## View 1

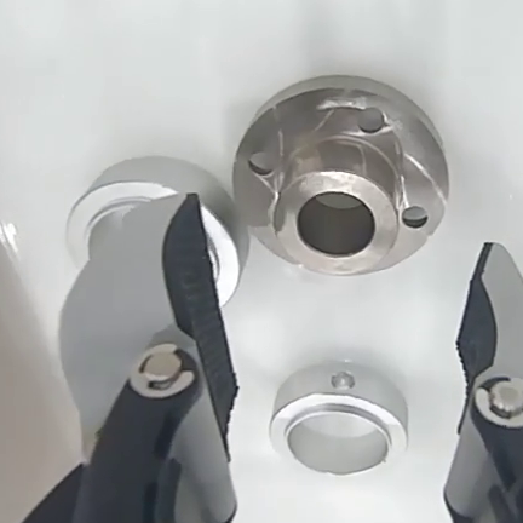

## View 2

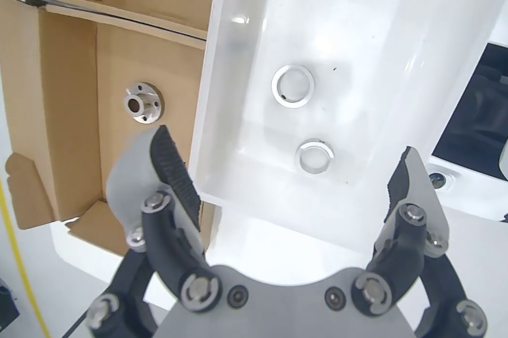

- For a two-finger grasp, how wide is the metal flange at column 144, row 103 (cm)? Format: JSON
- {"result_cm": 5.7}
